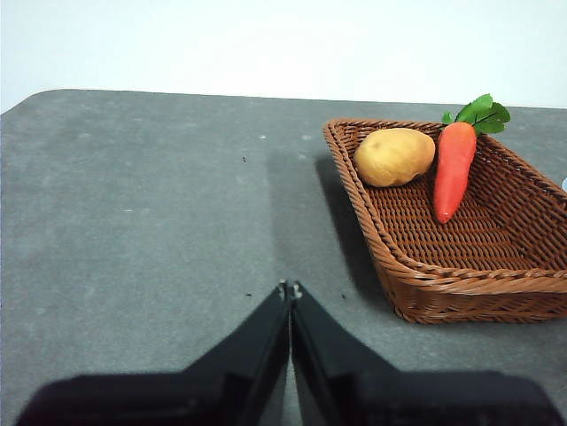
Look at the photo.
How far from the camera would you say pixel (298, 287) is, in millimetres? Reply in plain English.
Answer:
About 124mm from the camera.
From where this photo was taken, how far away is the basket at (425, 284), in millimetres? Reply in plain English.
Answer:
About 239mm.
